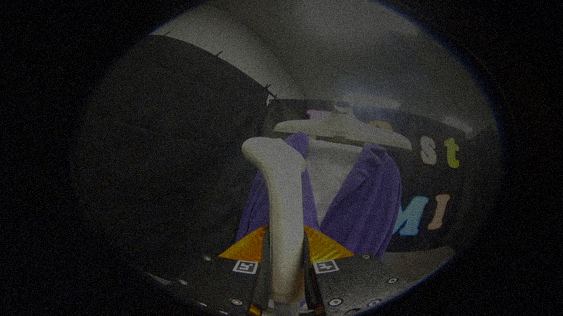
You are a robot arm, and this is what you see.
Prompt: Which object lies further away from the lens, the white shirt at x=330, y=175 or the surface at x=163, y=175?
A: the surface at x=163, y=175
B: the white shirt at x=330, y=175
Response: A: the surface at x=163, y=175

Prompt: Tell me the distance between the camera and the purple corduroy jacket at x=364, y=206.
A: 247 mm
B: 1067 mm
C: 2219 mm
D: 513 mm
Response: A: 247 mm

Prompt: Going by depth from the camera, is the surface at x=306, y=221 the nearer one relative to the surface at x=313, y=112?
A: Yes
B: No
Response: A: Yes

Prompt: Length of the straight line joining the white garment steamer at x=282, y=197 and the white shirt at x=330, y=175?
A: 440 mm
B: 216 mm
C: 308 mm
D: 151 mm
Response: B: 216 mm

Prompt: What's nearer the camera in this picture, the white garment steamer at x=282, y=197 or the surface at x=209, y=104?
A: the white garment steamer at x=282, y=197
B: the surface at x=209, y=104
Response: A: the white garment steamer at x=282, y=197

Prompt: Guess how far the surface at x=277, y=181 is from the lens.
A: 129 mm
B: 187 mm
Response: A: 129 mm

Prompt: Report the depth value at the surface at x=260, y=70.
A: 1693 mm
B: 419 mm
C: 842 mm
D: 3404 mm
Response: A: 1693 mm

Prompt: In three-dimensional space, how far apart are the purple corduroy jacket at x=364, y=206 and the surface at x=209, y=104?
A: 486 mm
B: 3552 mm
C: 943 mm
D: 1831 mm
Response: C: 943 mm

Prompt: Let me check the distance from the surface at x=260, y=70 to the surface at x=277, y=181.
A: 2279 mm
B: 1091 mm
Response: A: 2279 mm

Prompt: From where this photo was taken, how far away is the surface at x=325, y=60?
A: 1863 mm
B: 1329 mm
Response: A: 1863 mm

